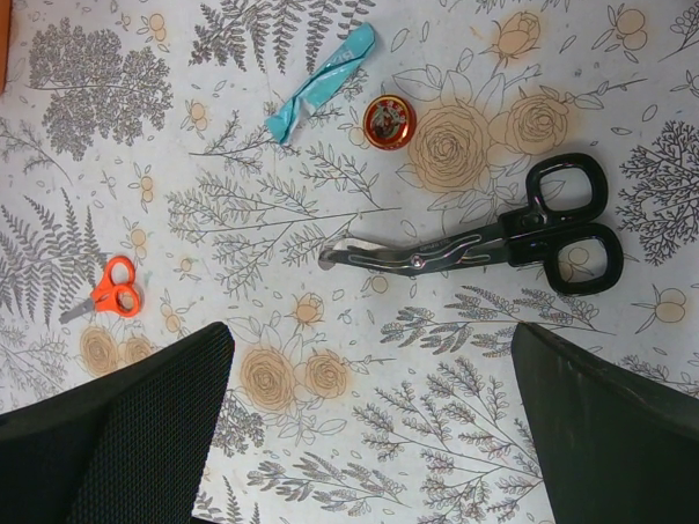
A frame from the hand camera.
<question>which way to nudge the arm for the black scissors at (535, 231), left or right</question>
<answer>The black scissors at (535, 231)? right.</answer>
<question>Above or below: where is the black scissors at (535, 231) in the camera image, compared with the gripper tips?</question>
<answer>The black scissors at (535, 231) appears above the gripper tips in the camera image.</answer>
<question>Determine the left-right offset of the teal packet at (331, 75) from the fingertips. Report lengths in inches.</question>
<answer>Estimate: 0.8 inches left.</answer>
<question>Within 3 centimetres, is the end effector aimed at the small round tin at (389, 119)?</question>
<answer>yes</answer>
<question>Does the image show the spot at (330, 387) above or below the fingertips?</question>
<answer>The spot at (330, 387) appears below the fingertips in the image.</answer>
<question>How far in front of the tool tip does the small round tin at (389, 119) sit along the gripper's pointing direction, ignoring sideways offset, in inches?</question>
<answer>Something like 5.1 inches.</answer>
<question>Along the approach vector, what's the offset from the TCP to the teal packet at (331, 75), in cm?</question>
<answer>14.9 centimetres.</answer>
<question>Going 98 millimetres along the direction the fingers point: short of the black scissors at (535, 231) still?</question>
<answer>no</answer>
